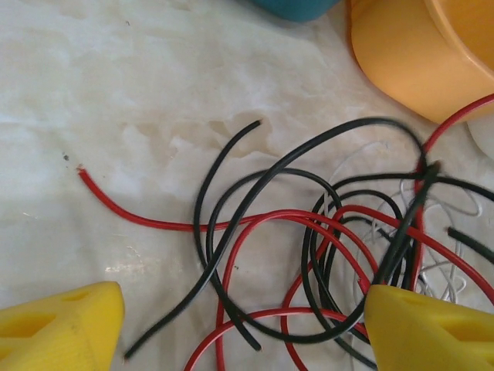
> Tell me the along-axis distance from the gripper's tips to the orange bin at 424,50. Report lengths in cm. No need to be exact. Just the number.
14
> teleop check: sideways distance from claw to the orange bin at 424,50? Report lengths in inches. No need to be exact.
4 to the right
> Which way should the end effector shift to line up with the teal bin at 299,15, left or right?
right
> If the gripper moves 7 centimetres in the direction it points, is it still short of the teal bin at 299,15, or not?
yes
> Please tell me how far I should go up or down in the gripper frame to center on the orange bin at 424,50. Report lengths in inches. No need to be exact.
3 up
